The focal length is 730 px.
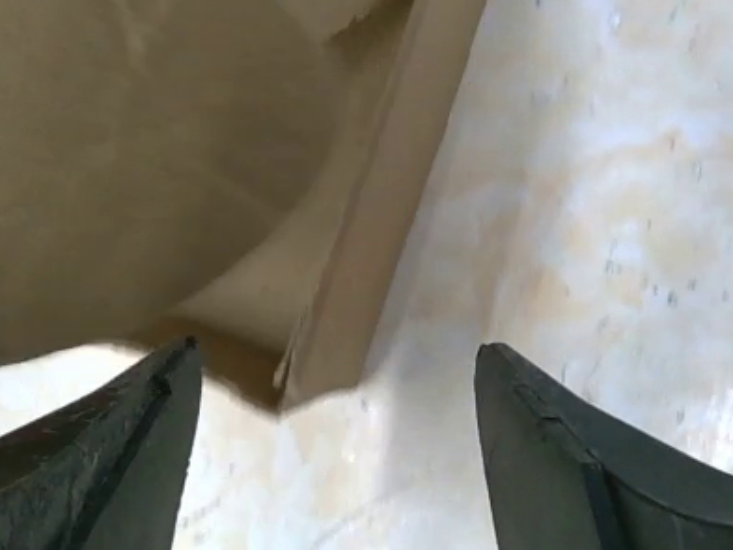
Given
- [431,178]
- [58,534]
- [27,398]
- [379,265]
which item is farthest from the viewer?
[27,398]

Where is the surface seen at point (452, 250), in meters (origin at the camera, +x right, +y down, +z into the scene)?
(0.029, -0.008, 0.248)

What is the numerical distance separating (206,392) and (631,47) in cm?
18.8

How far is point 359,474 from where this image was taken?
0.25m

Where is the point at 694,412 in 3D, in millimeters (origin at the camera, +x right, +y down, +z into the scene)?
(100, 42, 225)

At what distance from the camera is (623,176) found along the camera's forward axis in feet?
0.78

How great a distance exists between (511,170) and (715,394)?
0.309 ft

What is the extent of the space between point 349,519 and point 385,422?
3.5 cm

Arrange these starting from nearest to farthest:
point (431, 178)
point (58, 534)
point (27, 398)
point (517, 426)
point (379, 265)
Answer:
point (58, 534) → point (517, 426) → point (379, 265) → point (431, 178) → point (27, 398)

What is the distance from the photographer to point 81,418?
0.326ft

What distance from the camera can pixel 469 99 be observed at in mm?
252

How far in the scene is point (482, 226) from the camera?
0.809ft

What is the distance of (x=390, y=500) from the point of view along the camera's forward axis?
0.803 feet

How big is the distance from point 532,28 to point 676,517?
0.701ft

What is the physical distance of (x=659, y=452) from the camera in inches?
3.65

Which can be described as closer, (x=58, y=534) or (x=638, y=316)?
(x=58, y=534)

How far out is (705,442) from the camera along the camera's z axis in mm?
224

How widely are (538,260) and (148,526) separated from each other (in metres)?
0.16

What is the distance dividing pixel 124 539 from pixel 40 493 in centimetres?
3.0

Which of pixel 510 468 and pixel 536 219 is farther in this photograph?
pixel 536 219

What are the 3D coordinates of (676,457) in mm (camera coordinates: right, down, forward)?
(38, 23, 91)

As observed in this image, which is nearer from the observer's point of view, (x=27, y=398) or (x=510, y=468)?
(x=510, y=468)

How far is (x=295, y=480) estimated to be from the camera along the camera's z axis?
25.3 centimetres
